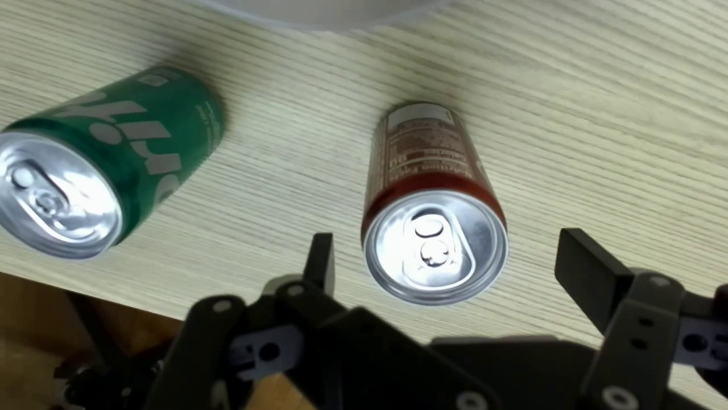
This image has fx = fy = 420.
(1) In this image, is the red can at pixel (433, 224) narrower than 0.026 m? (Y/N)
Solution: N
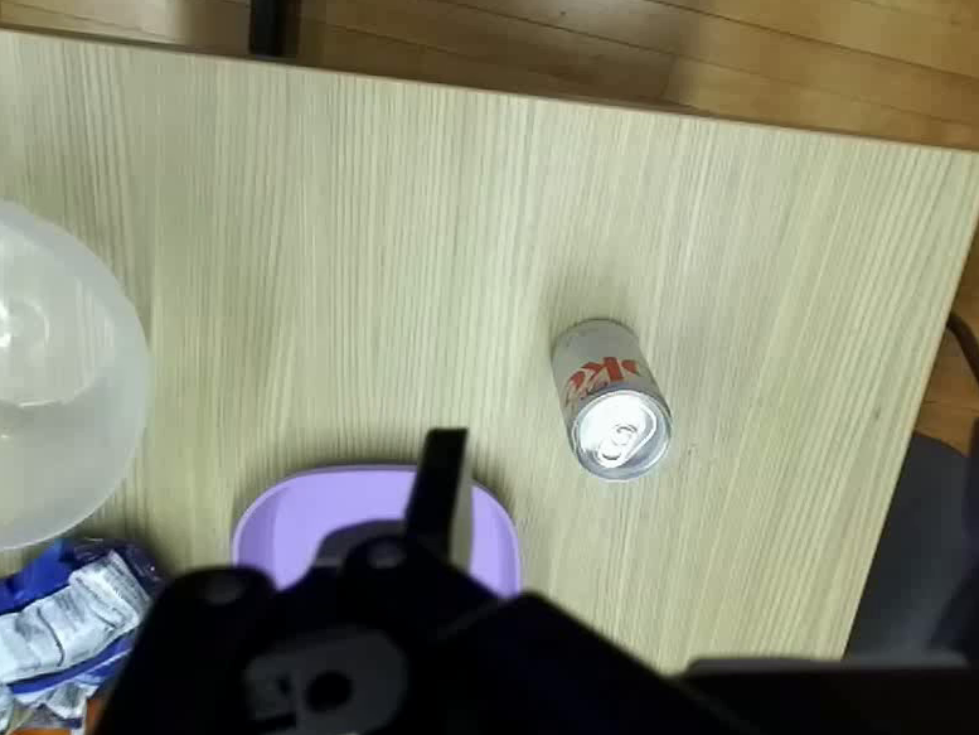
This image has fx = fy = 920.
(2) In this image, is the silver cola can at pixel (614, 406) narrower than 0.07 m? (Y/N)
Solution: Y
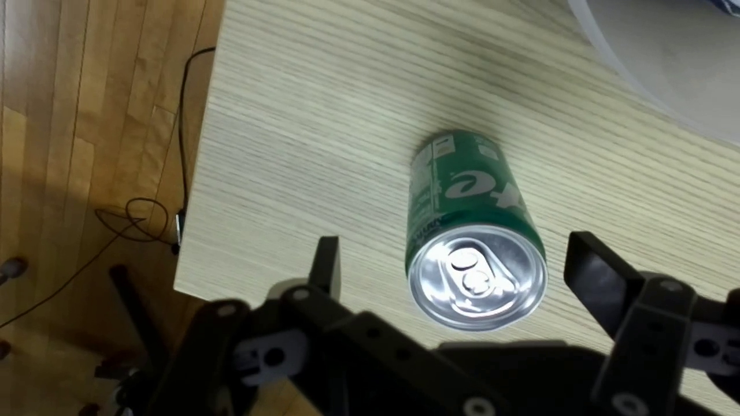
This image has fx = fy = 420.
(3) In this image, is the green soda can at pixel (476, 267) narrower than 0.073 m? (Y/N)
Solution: Y
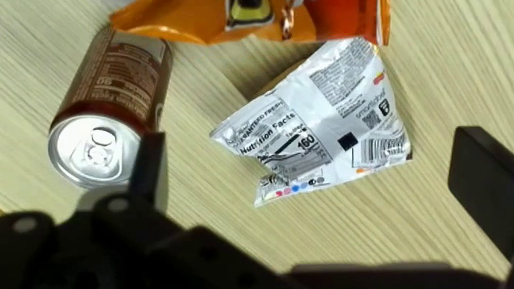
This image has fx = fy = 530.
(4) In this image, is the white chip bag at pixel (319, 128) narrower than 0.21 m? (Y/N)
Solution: Y
